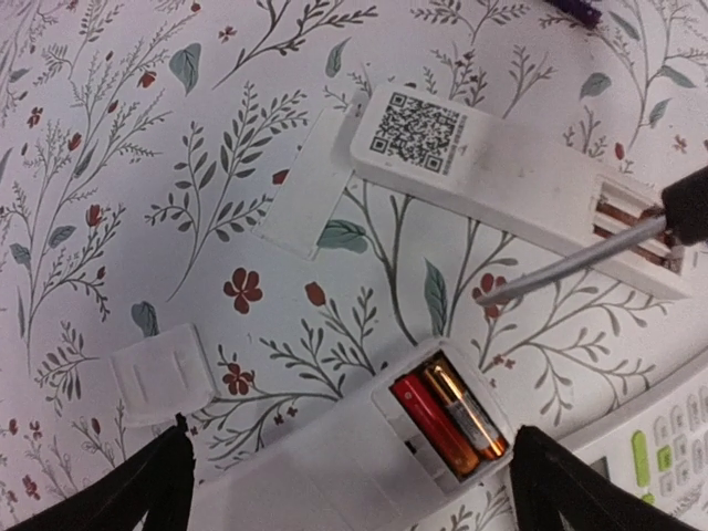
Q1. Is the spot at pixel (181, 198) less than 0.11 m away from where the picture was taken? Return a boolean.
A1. False

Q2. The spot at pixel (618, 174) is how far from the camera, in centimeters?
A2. 11.6

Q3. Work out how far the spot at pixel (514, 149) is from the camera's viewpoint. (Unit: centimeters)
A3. 12.0

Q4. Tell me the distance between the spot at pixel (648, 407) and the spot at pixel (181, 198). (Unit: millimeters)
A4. 212

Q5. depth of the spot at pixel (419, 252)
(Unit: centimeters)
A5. 14.0

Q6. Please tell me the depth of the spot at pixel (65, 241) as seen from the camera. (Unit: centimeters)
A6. 15.8

